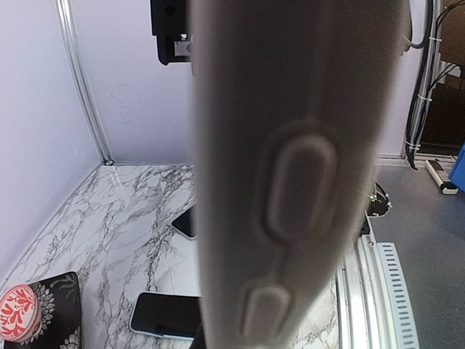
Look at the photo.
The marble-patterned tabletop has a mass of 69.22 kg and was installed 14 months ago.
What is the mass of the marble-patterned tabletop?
69.22 kg
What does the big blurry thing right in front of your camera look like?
Grey-brown, with raised oval shapes
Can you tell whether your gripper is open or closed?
No, it can't be seen clearly
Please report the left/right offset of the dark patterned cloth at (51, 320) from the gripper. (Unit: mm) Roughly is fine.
339 left
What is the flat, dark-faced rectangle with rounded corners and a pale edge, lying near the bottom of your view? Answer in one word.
Phone
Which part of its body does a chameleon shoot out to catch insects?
A chameleon shoots out its long, sticky tongue to catch insects.
